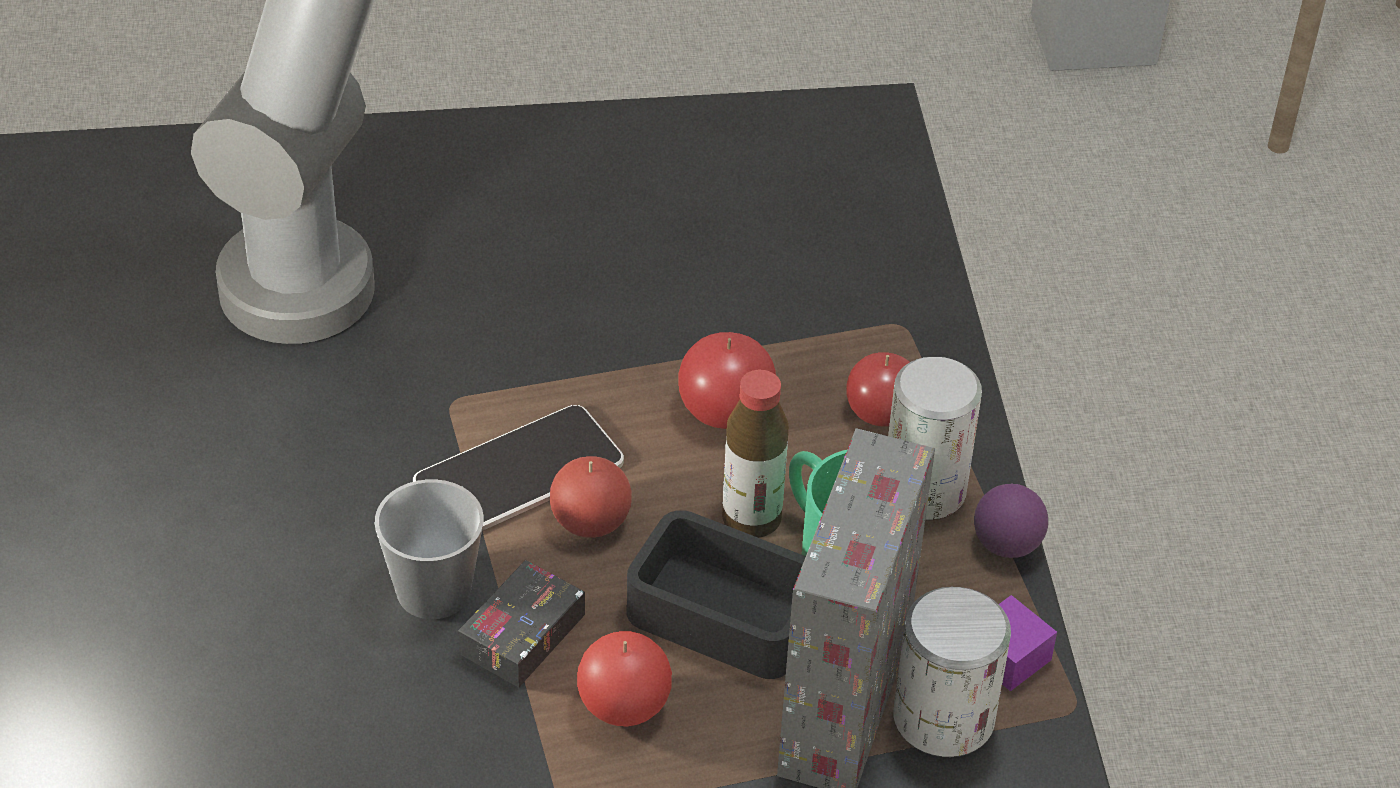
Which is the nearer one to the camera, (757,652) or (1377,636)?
(757,652)

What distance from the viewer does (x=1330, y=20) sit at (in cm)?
365.3

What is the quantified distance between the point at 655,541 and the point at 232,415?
379 millimetres

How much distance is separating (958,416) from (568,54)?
167.9 cm

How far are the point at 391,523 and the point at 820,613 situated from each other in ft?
1.250

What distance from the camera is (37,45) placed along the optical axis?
139.09 inches

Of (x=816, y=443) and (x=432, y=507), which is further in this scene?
(x=816, y=443)

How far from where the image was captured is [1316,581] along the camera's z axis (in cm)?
295.1

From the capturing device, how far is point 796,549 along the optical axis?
2.045 metres

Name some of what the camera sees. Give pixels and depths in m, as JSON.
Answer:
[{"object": "tray", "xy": [715, 592], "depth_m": 2.009}, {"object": "can", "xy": [939, 422], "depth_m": 1.984}]

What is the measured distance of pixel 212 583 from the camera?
6.577 feet

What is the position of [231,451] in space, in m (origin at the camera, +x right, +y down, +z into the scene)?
(-0.370, 0.045, 2.099)

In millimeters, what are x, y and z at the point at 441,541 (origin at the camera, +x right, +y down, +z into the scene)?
(-195, 111, 2008)

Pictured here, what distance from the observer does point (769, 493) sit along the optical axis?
2.018m

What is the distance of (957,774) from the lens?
1.903 meters

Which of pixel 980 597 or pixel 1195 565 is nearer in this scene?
pixel 980 597

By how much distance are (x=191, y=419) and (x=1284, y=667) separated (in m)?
1.304

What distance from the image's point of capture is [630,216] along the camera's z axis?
7.557 ft
